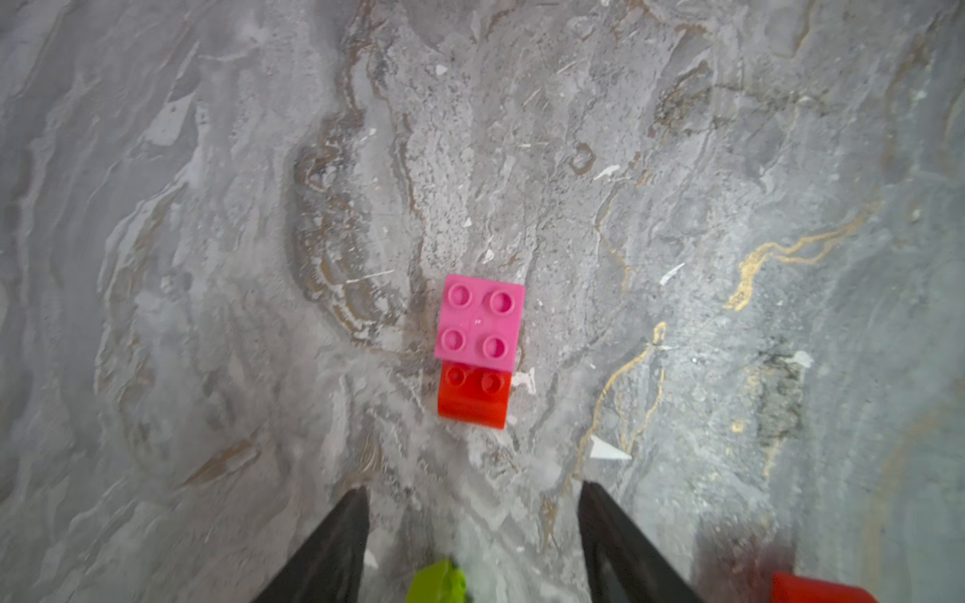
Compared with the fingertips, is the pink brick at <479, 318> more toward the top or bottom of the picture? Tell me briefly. The pink brick at <479, 318> is nearer the top of the picture than the fingertips.
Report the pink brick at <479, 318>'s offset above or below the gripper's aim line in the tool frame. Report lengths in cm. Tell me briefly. 3cm up in the tool frame.
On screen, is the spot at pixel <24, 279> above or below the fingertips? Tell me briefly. The spot at pixel <24, 279> appears above the fingertips in the photo.
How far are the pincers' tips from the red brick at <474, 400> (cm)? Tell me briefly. 5cm in a straight line.
